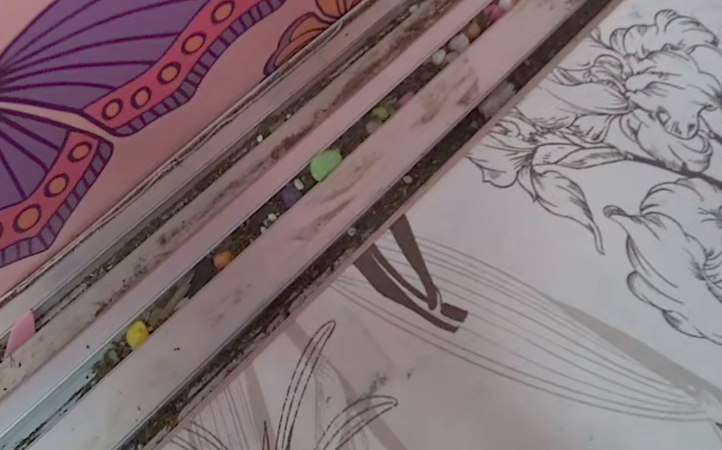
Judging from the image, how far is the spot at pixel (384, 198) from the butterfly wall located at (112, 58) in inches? approximately 4.5 inches
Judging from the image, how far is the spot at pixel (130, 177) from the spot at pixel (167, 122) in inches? approximately 1.2 inches
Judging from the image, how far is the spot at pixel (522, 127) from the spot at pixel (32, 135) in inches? approximately 7.5 inches
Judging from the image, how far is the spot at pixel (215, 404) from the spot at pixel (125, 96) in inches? approximately 4.2 inches
